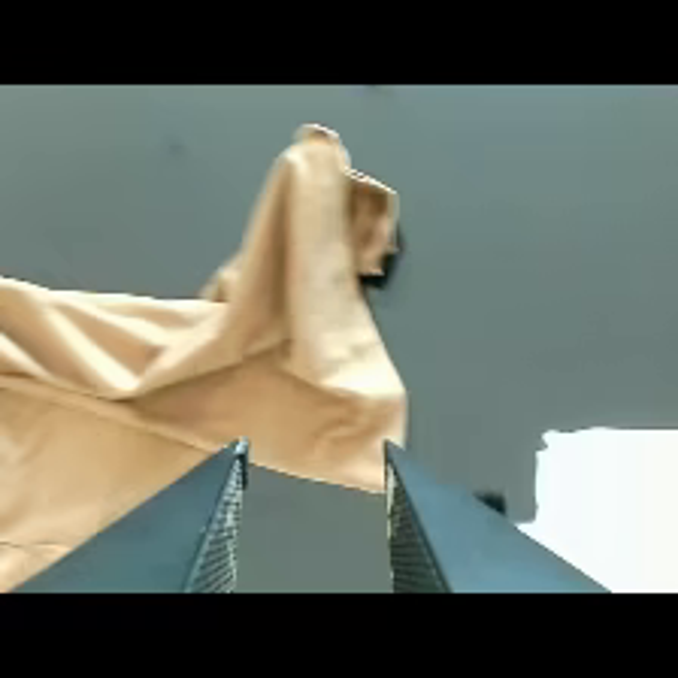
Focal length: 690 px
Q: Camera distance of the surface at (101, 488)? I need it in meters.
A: Approximately 0.559 meters
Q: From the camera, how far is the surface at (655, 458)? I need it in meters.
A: Approximately 0.483 meters
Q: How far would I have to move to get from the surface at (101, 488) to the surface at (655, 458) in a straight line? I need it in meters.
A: Approximately 0.414 meters
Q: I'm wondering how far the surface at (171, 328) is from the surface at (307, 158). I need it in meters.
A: Approximately 0.172 meters
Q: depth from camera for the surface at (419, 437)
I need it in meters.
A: Approximately 0.520 meters
